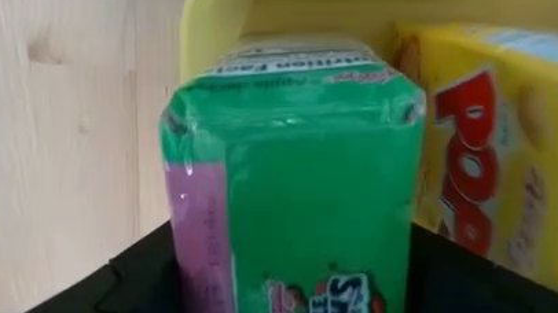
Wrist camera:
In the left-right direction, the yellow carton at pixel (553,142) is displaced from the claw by 3.8 cm to the right.
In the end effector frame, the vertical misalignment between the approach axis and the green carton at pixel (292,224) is 2.0 cm up.
